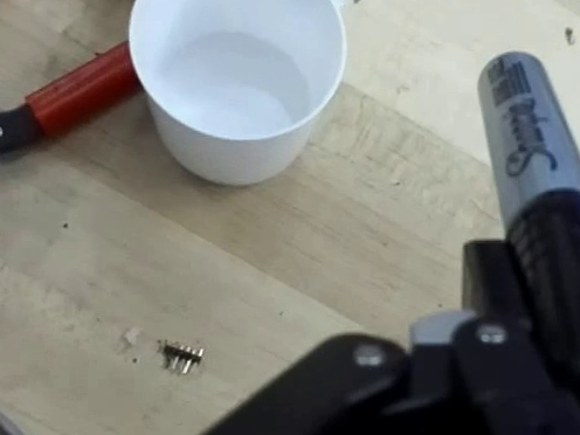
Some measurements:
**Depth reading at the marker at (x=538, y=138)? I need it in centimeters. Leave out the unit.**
18.1

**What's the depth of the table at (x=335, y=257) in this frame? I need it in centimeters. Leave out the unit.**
36.8

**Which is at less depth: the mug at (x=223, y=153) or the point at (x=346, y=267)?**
mug at (x=223, y=153)

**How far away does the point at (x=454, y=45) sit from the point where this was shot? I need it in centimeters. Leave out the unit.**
39.4

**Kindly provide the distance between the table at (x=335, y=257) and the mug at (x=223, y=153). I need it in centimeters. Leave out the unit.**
8.0

